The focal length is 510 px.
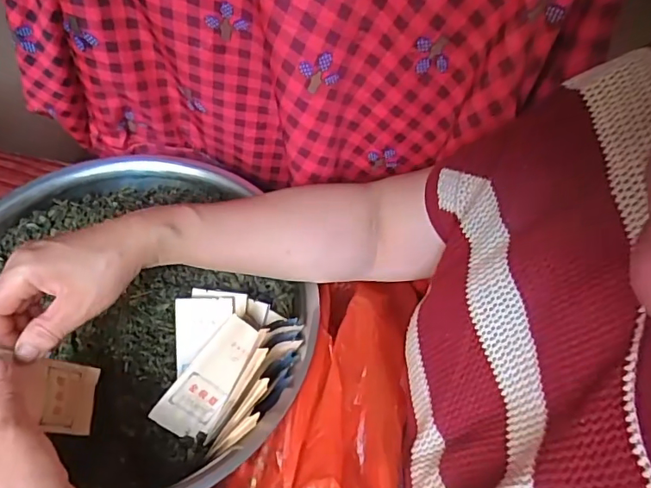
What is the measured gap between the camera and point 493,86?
0.373 meters

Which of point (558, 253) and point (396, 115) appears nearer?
point (558, 253)

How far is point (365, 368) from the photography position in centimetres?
40.6

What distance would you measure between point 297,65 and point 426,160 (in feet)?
0.529

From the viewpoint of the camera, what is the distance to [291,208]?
1.366ft

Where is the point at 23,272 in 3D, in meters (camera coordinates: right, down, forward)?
(-0.201, 0.019, 0.327)

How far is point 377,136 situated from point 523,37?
152 millimetres

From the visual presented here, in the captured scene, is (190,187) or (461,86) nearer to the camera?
(461,86)

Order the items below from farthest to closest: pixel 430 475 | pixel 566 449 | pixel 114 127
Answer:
1. pixel 114 127
2. pixel 430 475
3. pixel 566 449

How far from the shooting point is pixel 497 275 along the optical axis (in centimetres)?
31.7

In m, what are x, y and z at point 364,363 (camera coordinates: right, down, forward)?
(0.030, 0.094, 0.408)

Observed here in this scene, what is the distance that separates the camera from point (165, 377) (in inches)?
17.54

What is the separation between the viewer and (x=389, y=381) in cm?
40.8

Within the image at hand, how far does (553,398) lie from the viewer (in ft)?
0.897

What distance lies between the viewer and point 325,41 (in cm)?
37.6

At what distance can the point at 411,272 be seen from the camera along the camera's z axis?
0.443 m

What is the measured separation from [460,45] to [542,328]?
215 mm

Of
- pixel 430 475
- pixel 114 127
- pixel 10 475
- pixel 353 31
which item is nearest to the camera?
pixel 10 475

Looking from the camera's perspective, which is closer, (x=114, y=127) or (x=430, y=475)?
(x=430, y=475)

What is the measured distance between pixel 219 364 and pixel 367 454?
14.1 cm

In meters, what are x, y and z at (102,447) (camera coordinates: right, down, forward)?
(-0.176, 0.161, 0.392)

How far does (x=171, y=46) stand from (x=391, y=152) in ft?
0.716

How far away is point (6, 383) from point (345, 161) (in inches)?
13.12
